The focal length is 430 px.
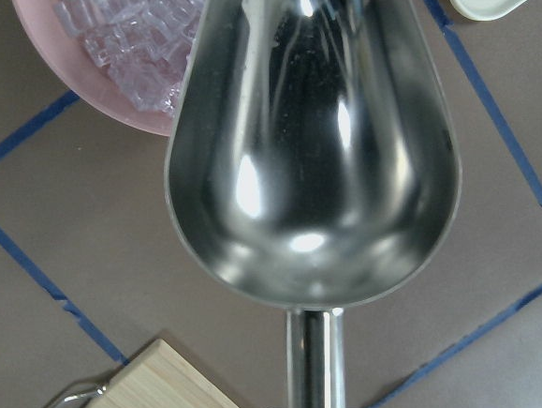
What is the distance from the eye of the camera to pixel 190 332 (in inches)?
15.60

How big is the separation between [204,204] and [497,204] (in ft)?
1.171

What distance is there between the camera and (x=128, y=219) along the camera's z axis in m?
0.367

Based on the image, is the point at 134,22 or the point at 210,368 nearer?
the point at 134,22

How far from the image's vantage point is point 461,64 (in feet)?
1.187

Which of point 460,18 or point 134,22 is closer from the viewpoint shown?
point 134,22

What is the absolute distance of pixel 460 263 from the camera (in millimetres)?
406

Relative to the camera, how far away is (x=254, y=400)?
1.376ft

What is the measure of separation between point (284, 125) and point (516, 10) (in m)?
0.342

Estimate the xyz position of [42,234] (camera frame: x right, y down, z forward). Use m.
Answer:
(-0.191, 0.026, 0.364)

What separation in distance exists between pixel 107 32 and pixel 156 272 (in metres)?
0.198

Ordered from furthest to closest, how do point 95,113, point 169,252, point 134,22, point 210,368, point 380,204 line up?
point 210,368 > point 169,252 > point 95,113 > point 134,22 > point 380,204

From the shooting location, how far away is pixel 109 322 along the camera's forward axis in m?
0.387

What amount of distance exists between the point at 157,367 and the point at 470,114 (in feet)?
1.151

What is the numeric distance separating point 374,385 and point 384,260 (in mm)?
359

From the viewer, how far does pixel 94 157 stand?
1.159 feet

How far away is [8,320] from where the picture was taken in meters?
0.377

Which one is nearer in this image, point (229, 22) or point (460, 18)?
point (229, 22)

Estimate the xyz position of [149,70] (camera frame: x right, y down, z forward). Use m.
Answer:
(-0.082, -0.089, 0.291)

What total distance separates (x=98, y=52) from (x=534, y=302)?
0.441m

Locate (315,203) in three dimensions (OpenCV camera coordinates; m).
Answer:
(0.012, 0.000, 0.113)

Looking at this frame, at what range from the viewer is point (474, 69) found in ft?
1.194

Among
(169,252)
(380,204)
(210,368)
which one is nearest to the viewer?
(380,204)
